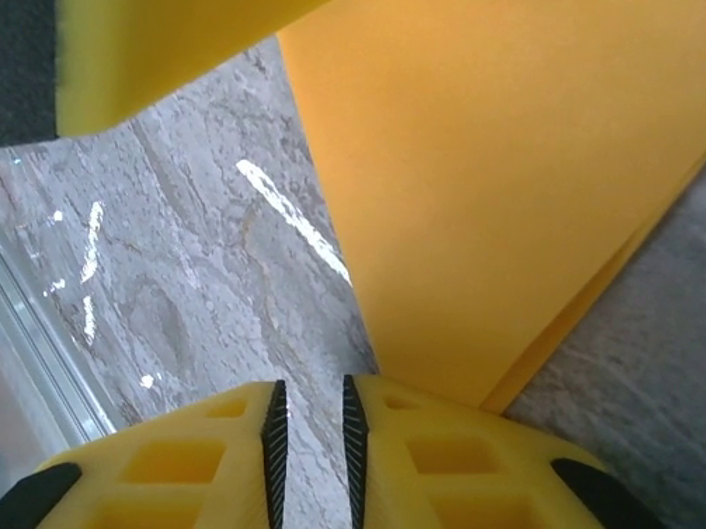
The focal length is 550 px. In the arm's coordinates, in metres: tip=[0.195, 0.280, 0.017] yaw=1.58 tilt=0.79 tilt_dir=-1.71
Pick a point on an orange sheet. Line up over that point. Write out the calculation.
Orange sheet: at (531, 62)
Where the gripper would land: (347, 381)
Error right in the picture ≈ 0.029 m
Error up in the picture ≈ 0.058 m
Picture right, in the arm's axes = (cos(yaw), sin(yaw)) = (cos(1.58), sin(1.58)) = (-0.009, 1.000)
Picture up, in the arm's axes = (-sin(yaw), cos(yaw)) = (-1.000, -0.009)
Move = error right × picture right + error up × picture up = 0.029 × (-0.009, 1.000) + 0.058 × (-1.000, -0.009) = (-0.058, 0.028) m
New position = tip + move = (0.195, 0.280) + (-0.058, 0.028) = (0.137, 0.308) m
Distance to move = √((-0.058)² + 0.028²) = 0.064 m
Lined up before moving (within 0.02 m)? 0.064 ≥ 0.02, so no
